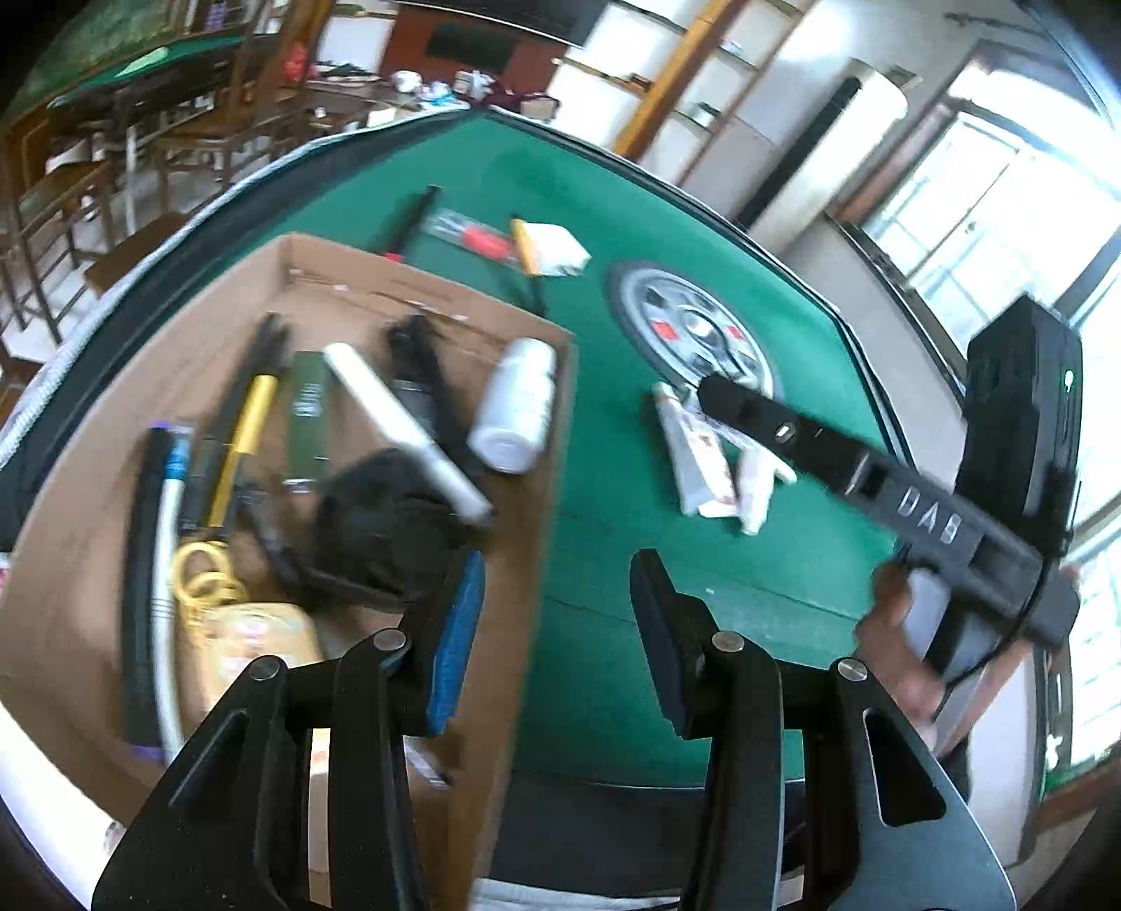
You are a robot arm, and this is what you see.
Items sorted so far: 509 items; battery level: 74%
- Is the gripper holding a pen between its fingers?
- No
- Would the white bottle at pixel (516, 403) go between two walls 75 millimeters apart? (Y/N)
- Y
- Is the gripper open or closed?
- Open
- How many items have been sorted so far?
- 509 items
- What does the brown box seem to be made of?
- Cardboard
